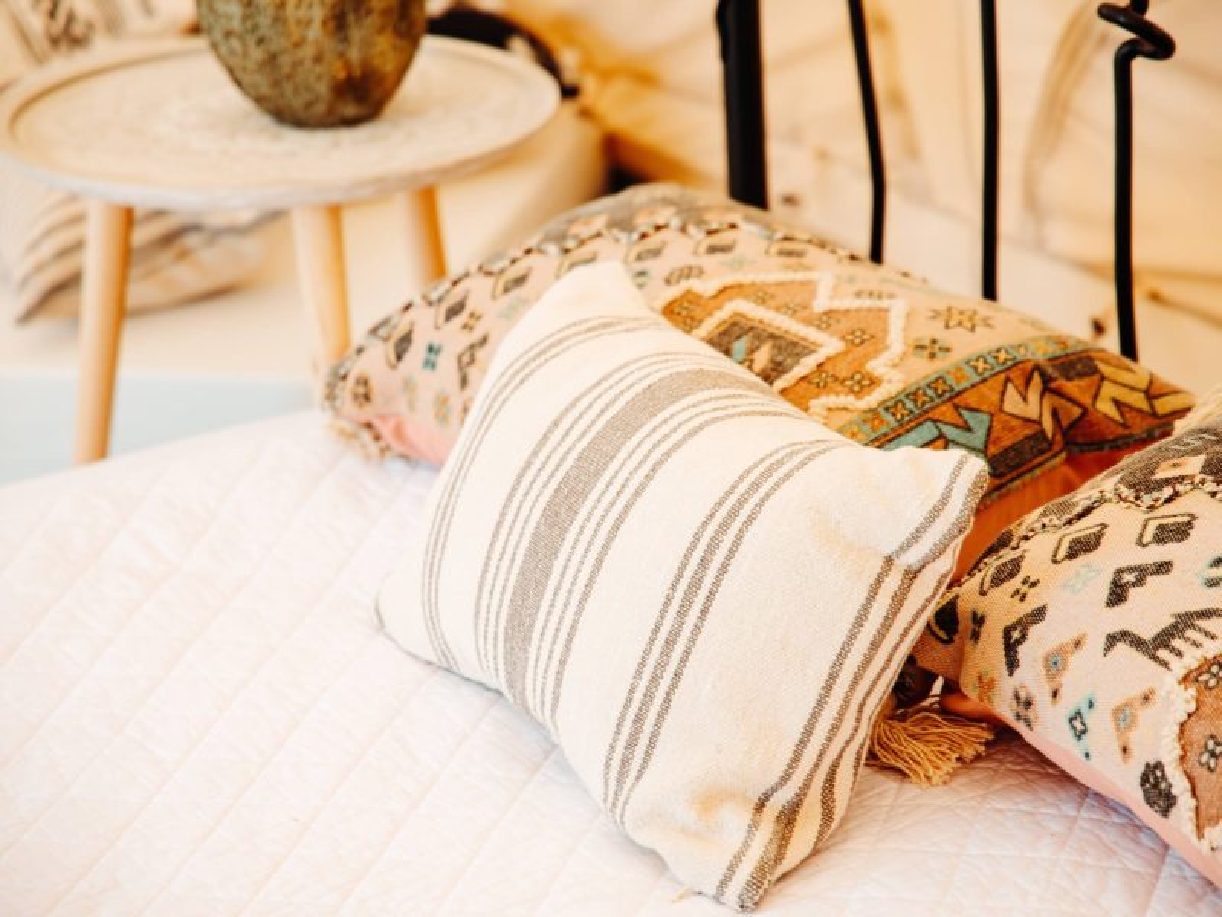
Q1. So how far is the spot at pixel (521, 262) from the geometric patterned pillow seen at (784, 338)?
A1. Close to 0.25 meters.

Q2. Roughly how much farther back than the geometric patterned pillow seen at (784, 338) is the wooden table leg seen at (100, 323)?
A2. It's 0.55 meters farther away.

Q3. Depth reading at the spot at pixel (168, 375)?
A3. I'd say 2.07 meters.

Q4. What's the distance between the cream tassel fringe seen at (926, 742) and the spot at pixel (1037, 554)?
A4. It comes to 0.15 meters.

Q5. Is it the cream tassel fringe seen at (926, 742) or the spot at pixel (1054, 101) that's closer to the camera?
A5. The cream tassel fringe seen at (926, 742), I think.

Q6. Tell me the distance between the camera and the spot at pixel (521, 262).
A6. Its depth is about 1.56 meters.

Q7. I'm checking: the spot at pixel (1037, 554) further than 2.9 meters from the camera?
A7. no

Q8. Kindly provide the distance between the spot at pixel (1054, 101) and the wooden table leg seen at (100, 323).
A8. Approximately 0.93 meters.

